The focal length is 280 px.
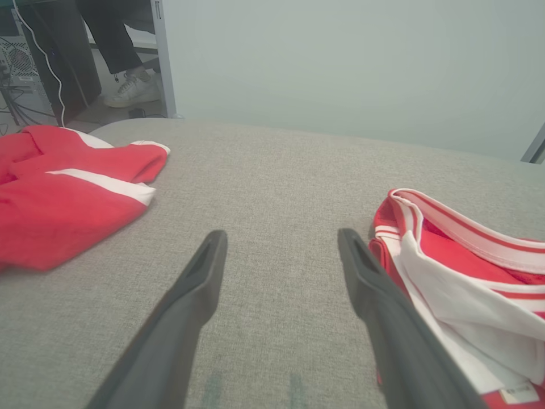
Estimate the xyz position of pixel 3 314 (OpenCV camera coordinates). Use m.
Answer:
(-0.186, 0.076, 0.189)

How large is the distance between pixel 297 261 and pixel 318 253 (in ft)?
0.07

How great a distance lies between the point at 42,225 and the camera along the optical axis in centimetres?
20.7

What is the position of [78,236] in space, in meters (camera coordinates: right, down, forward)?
(-0.152, 0.025, 0.221)

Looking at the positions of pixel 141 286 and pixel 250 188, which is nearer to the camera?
pixel 141 286

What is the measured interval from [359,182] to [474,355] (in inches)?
7.96

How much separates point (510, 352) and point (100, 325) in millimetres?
263

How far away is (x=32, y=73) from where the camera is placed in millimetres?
1126

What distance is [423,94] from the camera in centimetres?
67.7

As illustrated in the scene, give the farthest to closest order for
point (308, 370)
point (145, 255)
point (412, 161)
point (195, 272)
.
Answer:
point (412, 161), point (145, 255), point (308, 370), point (195, 272)

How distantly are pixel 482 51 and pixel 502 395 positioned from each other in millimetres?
727

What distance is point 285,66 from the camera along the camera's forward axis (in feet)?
2.29

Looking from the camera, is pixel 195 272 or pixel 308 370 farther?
pixel 308 370

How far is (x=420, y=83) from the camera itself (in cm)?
66.5

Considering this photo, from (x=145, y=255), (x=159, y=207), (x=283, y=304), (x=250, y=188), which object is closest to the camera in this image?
(x=283, y=304)

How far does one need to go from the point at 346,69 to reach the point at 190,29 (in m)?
0.39

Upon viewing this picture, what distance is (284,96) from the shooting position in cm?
74.3

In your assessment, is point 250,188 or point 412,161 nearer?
point 250,188

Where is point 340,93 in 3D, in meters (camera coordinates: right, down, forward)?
(0.171, -0.281, 0.713)

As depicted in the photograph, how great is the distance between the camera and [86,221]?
0.23 meters

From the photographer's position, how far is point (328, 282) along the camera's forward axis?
21.1 centimetres

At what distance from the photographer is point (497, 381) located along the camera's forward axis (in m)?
0.16

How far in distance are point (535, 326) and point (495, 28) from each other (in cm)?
72.1
